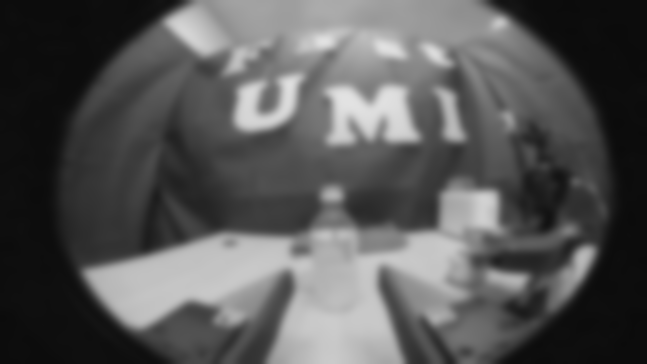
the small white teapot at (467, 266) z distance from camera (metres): 0.21
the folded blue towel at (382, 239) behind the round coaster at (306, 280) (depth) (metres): 0.19
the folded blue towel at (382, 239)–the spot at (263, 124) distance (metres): 0.69
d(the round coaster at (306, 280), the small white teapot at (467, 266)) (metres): 0.32
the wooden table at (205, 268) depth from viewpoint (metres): 0.36
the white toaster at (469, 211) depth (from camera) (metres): 0.42
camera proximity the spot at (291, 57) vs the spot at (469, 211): spot at (469, 211)
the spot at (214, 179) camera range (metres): 0.74
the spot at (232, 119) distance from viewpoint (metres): 0.76
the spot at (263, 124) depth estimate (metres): 0.73
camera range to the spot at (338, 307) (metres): 0.22
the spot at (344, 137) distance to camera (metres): 0.69
